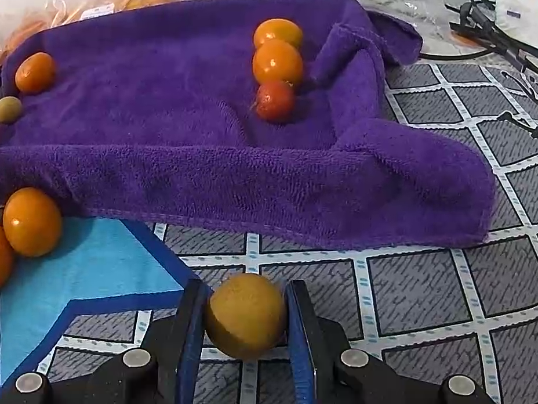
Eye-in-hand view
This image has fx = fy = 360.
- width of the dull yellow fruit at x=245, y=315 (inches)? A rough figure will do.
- Around 1 in.
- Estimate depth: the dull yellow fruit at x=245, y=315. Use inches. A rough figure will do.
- Around 4 in.
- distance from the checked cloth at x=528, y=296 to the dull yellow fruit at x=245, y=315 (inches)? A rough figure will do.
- Around 4 in.
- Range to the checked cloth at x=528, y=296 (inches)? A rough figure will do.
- Around 4 in.
